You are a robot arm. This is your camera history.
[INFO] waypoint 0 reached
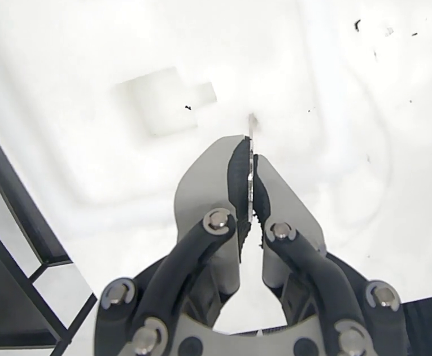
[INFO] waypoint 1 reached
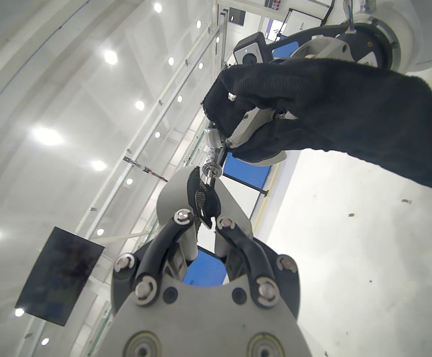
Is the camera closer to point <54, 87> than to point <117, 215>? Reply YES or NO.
YES

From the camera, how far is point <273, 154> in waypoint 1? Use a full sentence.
Point <273, 154> in waypoint 1 has a depth from the camera of 13.9cm.

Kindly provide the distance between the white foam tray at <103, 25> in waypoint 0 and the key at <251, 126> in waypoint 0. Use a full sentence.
The actual distance between the white foam tray at <103, 25> in waypoint 0 and the key at <251, 126> in waypoint 0 is close to 9.5cm.

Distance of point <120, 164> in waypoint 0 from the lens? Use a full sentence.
Seen from the camera, point <120, 164> in waypoint 0 lies at a depth of 17.1cm.

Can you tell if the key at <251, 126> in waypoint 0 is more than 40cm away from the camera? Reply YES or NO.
NO

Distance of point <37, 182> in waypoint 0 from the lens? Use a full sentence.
From where the picture was taken, point <37, 182> in waypoint 0 is about 18.0cm away.

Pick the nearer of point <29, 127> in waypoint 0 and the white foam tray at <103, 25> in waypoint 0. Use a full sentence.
Between point <29, 127> in waypoint 0 and the white foam tray at <103, 25> in waypoint 0, the lens is nearest to the white foam tray at <103, 25> in waypoint 0.

